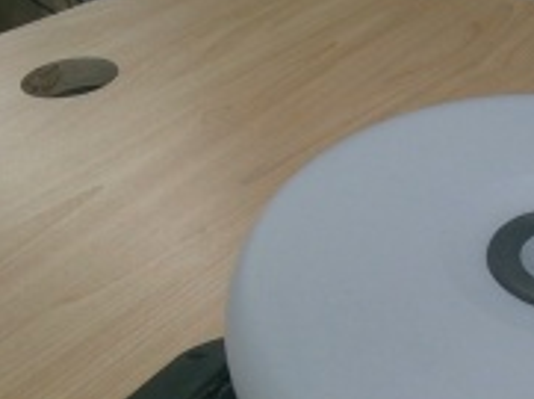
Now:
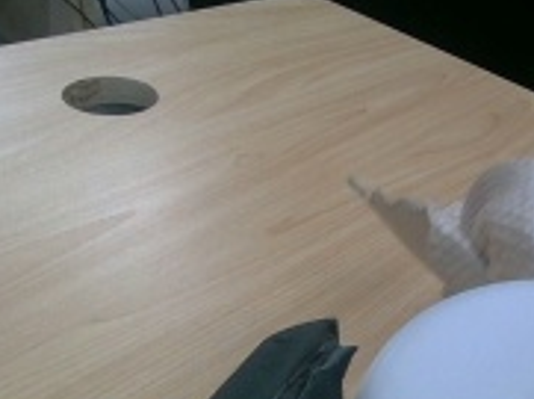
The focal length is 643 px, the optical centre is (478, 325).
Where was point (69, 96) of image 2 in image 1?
[30, 86]
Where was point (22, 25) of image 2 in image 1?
hidden
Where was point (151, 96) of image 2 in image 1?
[112, 70]
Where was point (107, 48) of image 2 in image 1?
[64, 32]
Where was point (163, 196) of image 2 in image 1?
[130, 165]
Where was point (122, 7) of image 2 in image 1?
hidden
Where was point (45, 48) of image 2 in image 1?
[2, 44]
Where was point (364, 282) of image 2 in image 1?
hidden
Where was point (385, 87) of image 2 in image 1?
[354, 17]
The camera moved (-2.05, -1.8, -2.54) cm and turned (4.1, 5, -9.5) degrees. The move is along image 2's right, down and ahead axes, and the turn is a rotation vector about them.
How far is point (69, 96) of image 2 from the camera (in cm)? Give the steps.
Same point in image 1: (30, 86)
Lens distortion: small
Corrected for the turn = (30, 86) rotated by (-4.1, -5, 9.5) degrees = (1, 46)
Parallax in x = 1 - 69 = -68 px
Pixels from centre = 1 - 478 = -477 px
Depth = (focal length × move right - pixels from centre × move ahead) / parallax = (643 × (-2.05) - (-477) × (-2.54)) / (-68) = (-1318.15 - 1211.58) / (-68) = -2529.73 / (-68) = 37.2 cm
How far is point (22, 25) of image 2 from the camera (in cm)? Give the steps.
Same point in image 1: hidden, so can't triangulate
Estimated depth ≈ 145.2 cm
